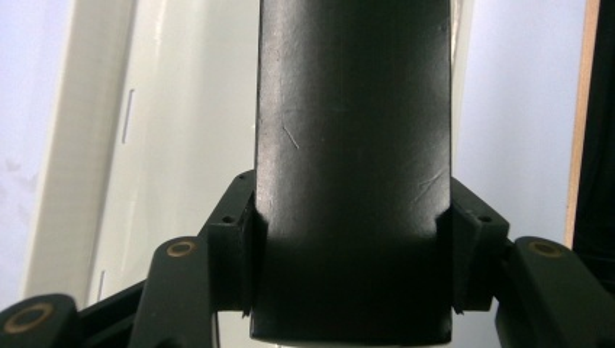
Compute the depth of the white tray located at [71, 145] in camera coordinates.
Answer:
I'd say 178 mm.
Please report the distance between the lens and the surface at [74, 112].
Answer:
That's 177 mm.
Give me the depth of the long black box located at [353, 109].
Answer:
Roughly 81 mm from the viewpoint.
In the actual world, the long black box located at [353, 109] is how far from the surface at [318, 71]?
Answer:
Best guess: 14 mm.
